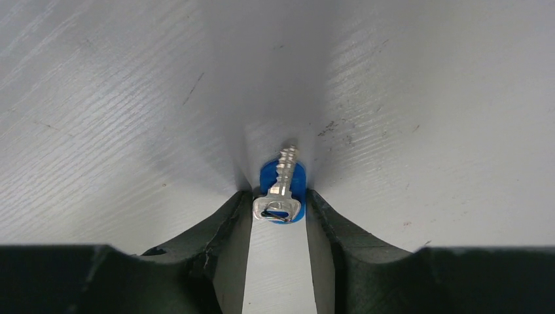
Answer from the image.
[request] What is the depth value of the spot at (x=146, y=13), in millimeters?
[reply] The spot at (x=146, y=13) sits about 93 mm away.
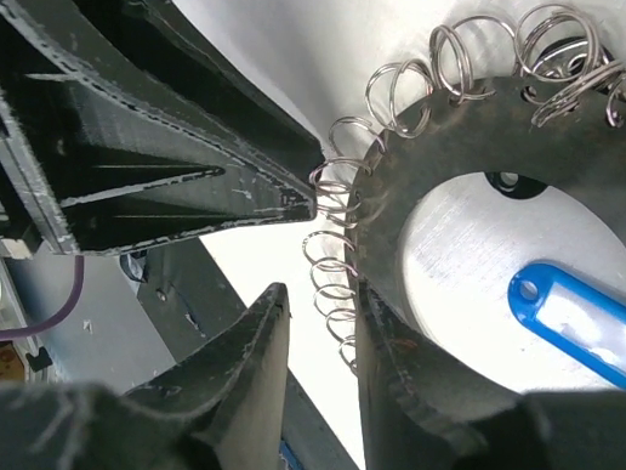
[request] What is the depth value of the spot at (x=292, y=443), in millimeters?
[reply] The spot at (x=292, y=443) sits about 303 mm away.
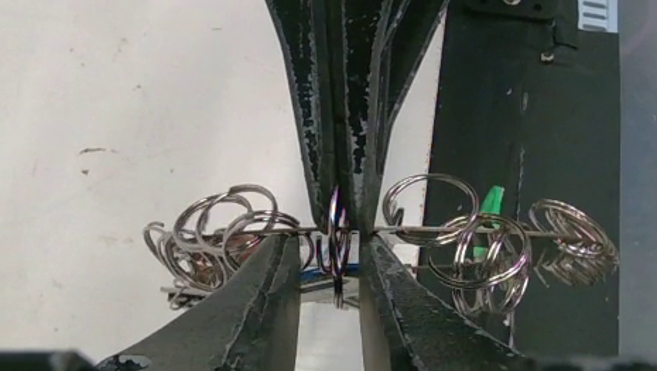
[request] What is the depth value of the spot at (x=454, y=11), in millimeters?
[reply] The spot at (x=454, y=11) sits about 454 mm away.
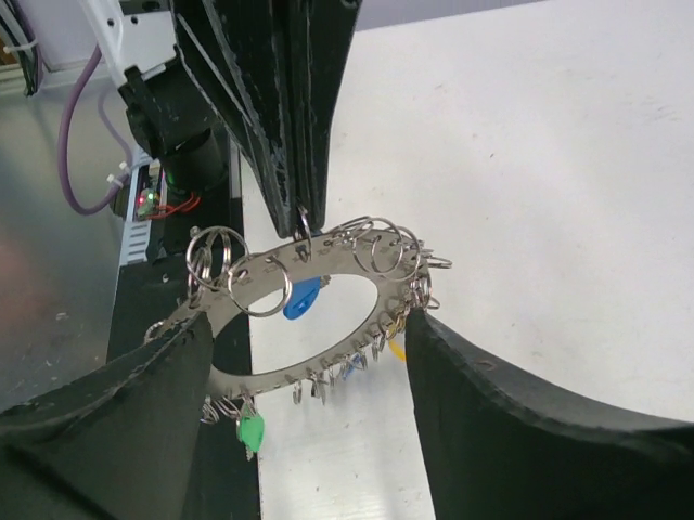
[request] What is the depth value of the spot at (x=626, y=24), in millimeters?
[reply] The spot at (x=626, y=24) sits about 657 mm away.
